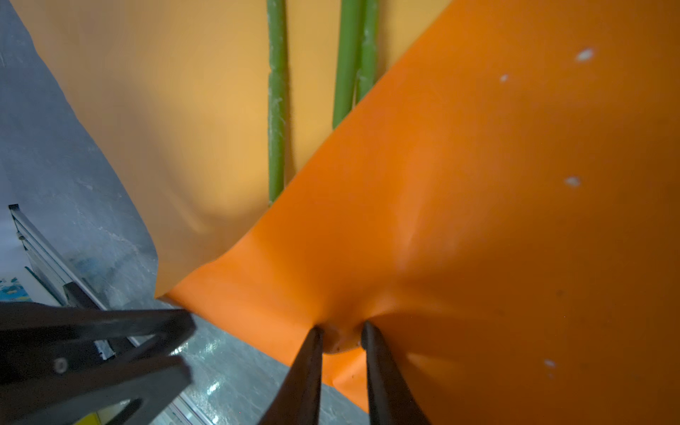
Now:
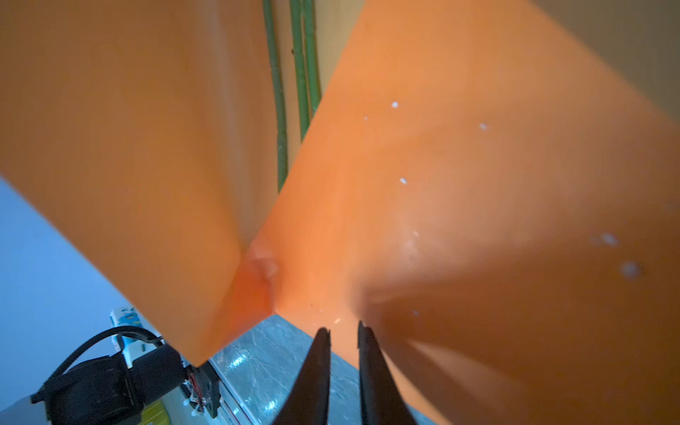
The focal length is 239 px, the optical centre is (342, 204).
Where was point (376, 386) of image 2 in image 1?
on the gripper
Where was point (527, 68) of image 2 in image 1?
out of view
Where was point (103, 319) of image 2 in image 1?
out of view
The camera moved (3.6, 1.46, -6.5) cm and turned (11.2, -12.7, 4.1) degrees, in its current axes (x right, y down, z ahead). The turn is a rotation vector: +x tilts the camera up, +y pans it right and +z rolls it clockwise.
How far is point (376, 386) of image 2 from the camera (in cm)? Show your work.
Same point in image 1: it moves with the camera, so can't triangulate
Estimated depth ≈ 6.4 cm
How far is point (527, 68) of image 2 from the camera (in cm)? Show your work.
Same point in image 1: out of view, so can't triangulate
Estimated depth ≈ 5.5 cm
